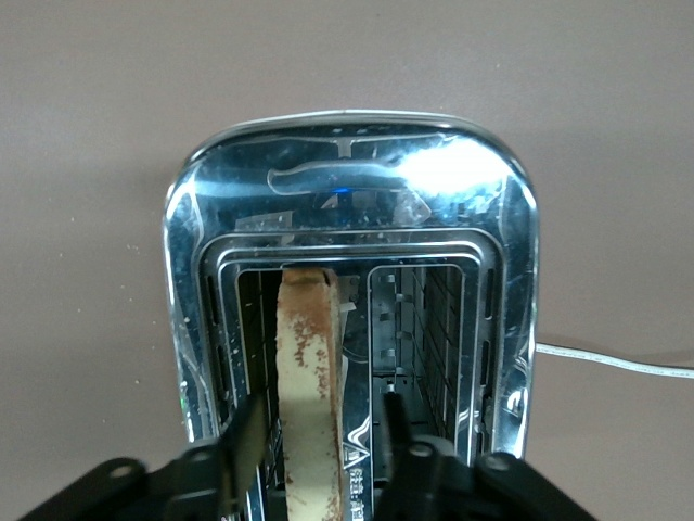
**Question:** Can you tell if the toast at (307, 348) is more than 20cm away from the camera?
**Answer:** no

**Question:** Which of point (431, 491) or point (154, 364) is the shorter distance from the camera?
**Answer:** point (431, 491)

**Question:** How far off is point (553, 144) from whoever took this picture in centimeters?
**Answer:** approximately 31.8cm

